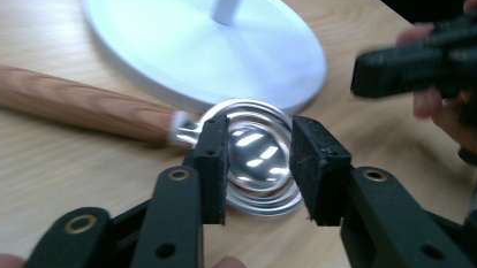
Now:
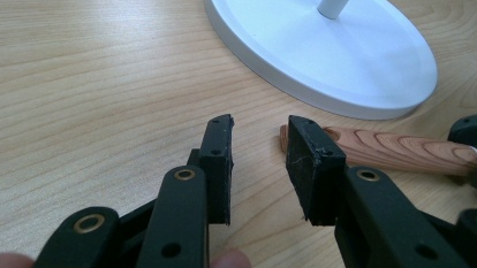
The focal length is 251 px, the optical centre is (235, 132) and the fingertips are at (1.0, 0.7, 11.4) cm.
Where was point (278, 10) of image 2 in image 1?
[167, 19]
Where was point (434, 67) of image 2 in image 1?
[324, 66]
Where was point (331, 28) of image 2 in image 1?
[224, 34]
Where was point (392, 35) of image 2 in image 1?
[287, 37]
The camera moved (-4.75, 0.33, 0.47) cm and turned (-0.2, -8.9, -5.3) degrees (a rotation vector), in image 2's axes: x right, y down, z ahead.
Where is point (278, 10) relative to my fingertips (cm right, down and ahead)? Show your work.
In image 1: (167, 19)
Lens distortion: small
With the camera's turn undone = (167, 19) rotated by (0.2, 8.9, 5.3) degrees = (218, 17)
Parallax in x = 218 - 278 = -60 px
Pixels from centre = 218 - 235 = -17 px
Depth = (focal length * move right - pixels from centre * move ahead) / parallax = (251 * (-4.75) - (-17) * 0.47) / (-60) = (-1192.25 - (-7.99)) / (-60) = -1184.26 / (-60) = 19.7 cm
Right of the camera = (x - centre x) * depth / focal length = (278 - 235) * 19.7 / 251 = 3.4 cm
Down from the camera = (y - centre y) * depth / focal length = (10 - 132) * 19.7 / 251 = -9.6 cm
From the fingertips = (right, down, depth) - fingertips = (3.4, -9.6, 19.7) - (1.0, 0.7, 11.4) = (2.4, -10.3, 8.3) cm
Between the fingers? no
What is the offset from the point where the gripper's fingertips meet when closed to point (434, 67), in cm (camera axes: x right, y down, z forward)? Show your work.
In image 1: (324, 66)
Lens distortion: small
With the camera's turn undone = (324, 66) rotated by (0.2, 8.9, 5.3) degrees = (377, 71)
Parallax in x = 377 - 434 = -57 px
Pixels from centre = 377 - 235 = 142 px
Depth = (focal length * move right - pixels from centre * move ahead) / parallax = (251 * (-4.75) - 142 * 0.47) / (-57) = (-1192.25 - 66.74) / (-57) = -1258.99 / (-57) = 22.1 cm
Right of the camera: about 17.8 cm
Down from the camera: about -5.8 cm
From the fingertips = (right, down, depth) - fingertips = (17.8, -5.8, 22.1) - (1.0, 0.7, 11.4) = (16.8, -6.5, 10.7) cm
Between the fingers? no
